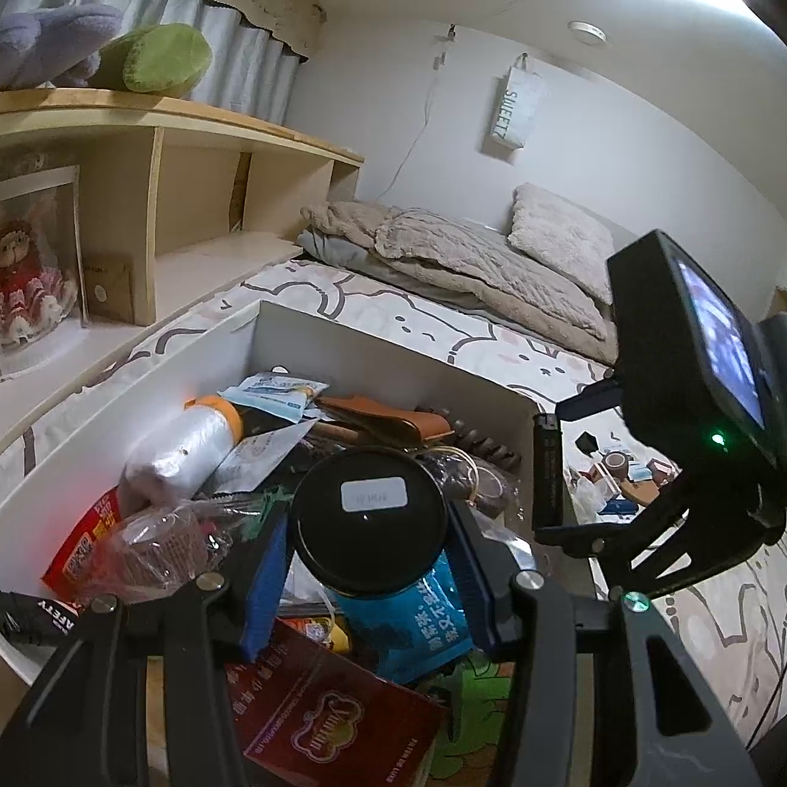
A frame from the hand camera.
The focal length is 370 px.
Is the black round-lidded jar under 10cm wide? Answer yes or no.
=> Yes
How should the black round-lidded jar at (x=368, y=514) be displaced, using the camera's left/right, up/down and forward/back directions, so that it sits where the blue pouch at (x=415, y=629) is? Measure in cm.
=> 2.0cm to the right, 6.1cm down and 3.0cm forward
